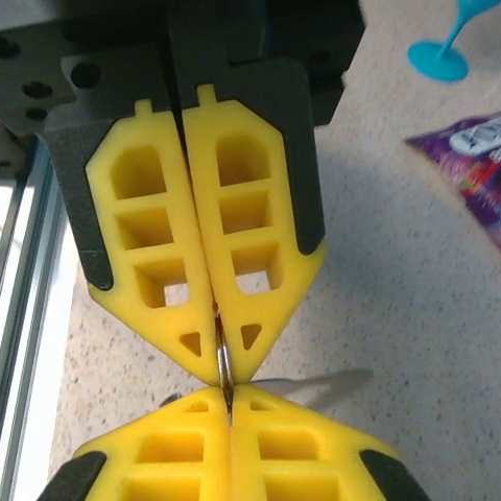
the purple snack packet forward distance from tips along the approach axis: 315 millimeters
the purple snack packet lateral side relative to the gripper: right
